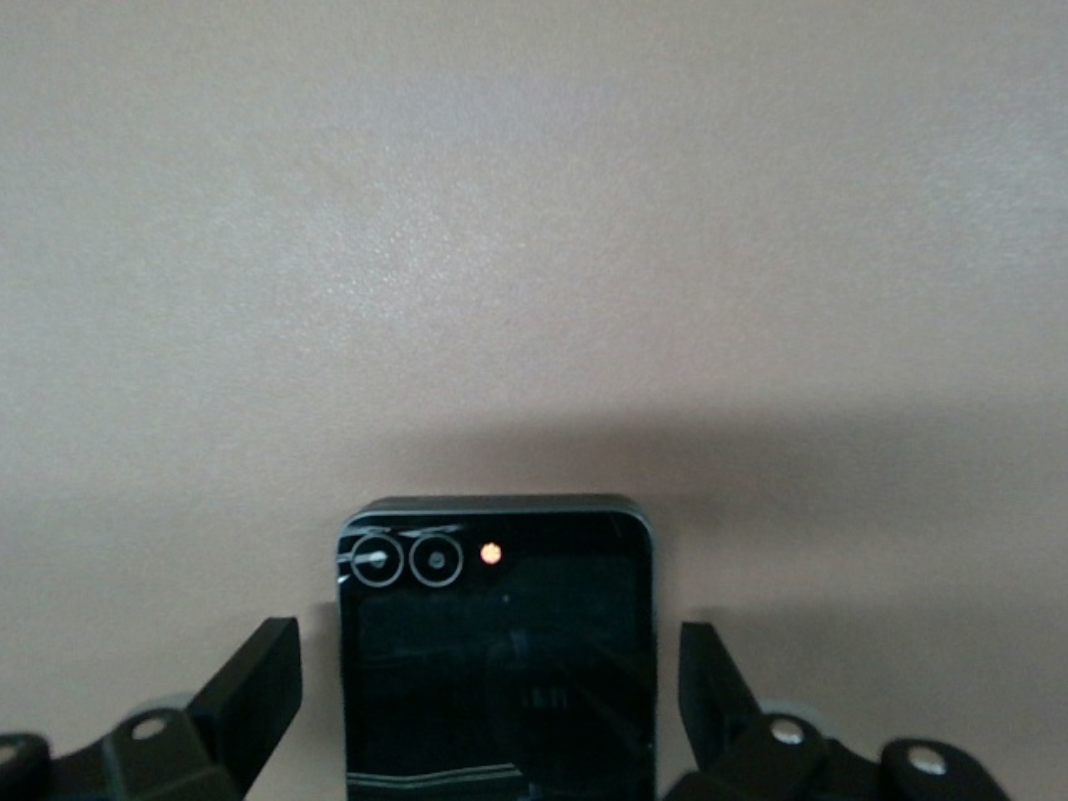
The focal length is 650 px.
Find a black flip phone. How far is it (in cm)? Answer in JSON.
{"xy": [498, 633], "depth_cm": 14.0}
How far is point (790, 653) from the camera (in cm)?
15.7
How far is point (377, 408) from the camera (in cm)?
15.7
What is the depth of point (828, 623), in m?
0.16
